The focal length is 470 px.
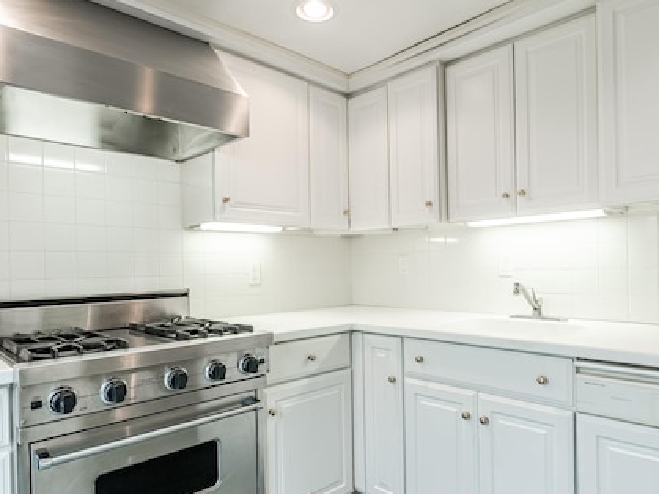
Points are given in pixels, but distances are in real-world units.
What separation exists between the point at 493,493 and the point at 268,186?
166 centimetres

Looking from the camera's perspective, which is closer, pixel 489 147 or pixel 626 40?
pixel 626 40

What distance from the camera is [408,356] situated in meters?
2.02

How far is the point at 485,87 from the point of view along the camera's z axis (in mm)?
2171

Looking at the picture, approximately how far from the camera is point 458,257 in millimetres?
2569

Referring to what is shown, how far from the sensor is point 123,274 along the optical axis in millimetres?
2184

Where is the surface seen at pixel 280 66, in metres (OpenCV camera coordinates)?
(-0.24, -0.90, 2.42)

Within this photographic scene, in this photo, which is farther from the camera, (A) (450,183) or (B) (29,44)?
(A) (450,183)

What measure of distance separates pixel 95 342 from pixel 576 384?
63.2 inches

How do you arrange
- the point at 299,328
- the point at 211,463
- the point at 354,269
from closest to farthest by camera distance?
the point at 211,463 → the point at 299,328 → the point at 354,269

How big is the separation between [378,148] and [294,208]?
1.89 feet

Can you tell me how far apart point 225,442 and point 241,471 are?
146mm

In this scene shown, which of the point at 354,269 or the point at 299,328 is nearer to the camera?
the point at 299,328

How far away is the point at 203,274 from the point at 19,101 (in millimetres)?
1088

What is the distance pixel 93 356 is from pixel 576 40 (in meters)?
2.10

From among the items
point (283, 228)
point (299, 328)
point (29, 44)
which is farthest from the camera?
point (283, 228)

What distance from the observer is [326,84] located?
2.62m

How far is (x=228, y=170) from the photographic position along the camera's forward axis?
220 cm

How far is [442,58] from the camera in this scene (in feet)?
7.60

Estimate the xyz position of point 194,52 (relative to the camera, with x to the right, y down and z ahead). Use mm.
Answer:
(-554, -800, 2030)

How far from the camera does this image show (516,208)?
80.3 inches

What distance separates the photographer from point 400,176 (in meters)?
2.47

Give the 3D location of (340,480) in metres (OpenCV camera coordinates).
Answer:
(0.06, 1.10, 2.17)
